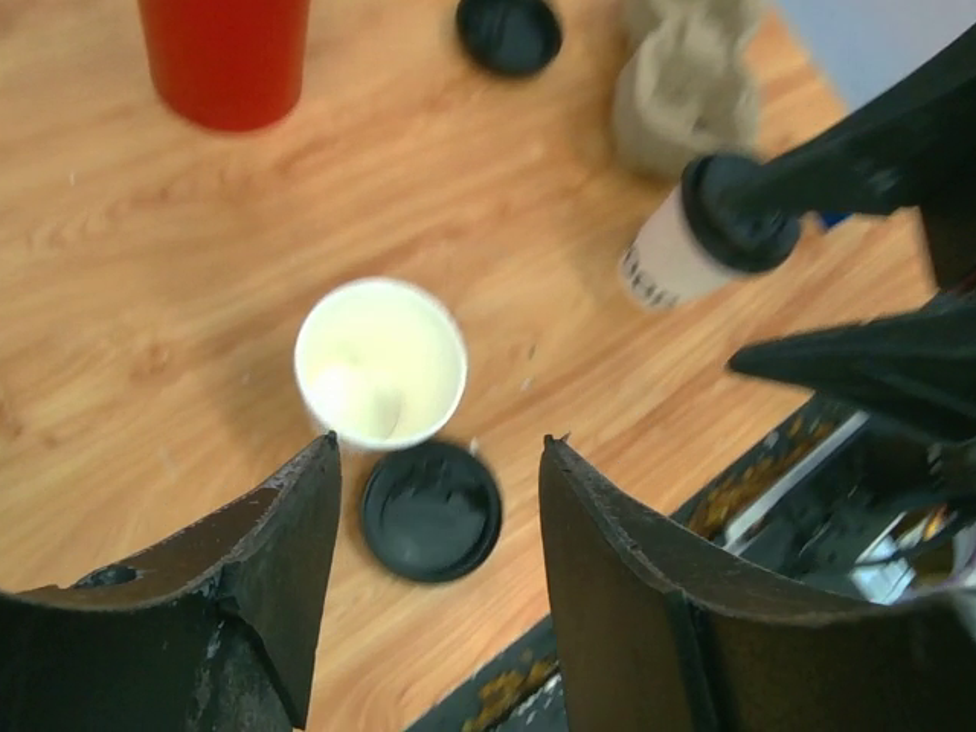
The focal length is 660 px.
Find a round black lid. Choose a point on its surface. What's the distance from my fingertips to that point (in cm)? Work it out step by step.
Where the fingertips would meet: pixel (440, 450), depth: about 14.9 cm
Round black lid: pixel (746, 240), depth: about 41.8 cm
Forward = object depth - fingertip depth = 41.8 - 14.9 = 26.9 cm
Right of the fingertips: about 19.2 cm
Down from the fingertips: about -10.2 cm
Distance = sqrt(forward^2 + right^2 + down^2) = sqrt(26.9^2 + 19.2^2 + (-10.2)^2) = 34.6 cm
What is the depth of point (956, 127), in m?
0.213
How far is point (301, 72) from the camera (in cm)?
46.6
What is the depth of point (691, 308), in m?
0.542
